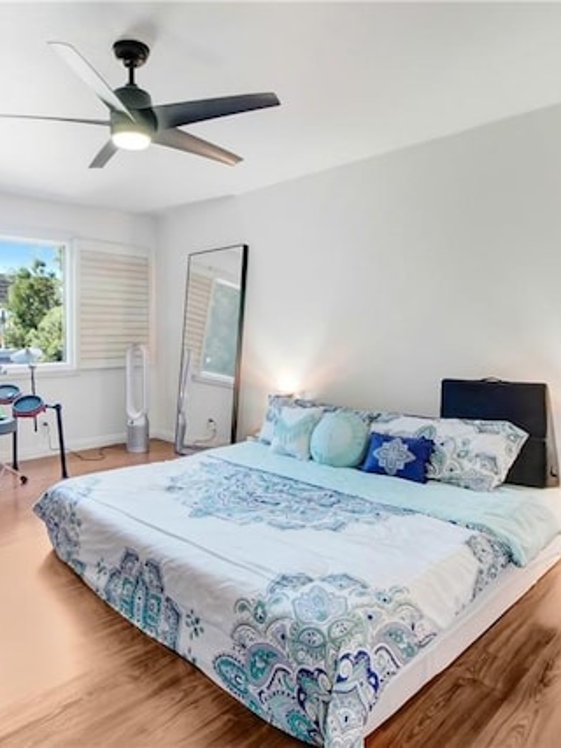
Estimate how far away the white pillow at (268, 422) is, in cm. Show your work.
Opposite edges: (291, 394), (260, 442)
Actual size ≈ 43.8 cm
Apparent size = sqrt((291 - 260)^2 + (442 - 394)^2) = 57 px
Focal length ≈ 520 px
Distance = focal length * actual size / apparent size = 520 * 43.8 / 57 = 399.6 cm
